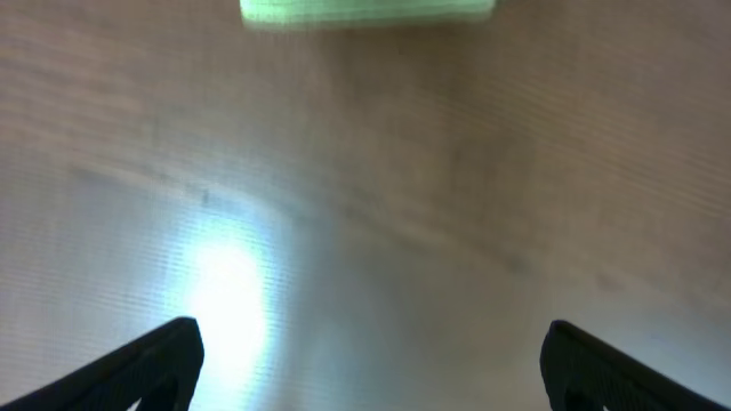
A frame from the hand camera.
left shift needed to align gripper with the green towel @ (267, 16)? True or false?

True

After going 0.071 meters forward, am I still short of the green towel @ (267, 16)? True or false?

True

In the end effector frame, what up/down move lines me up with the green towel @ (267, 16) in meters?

up 0.077

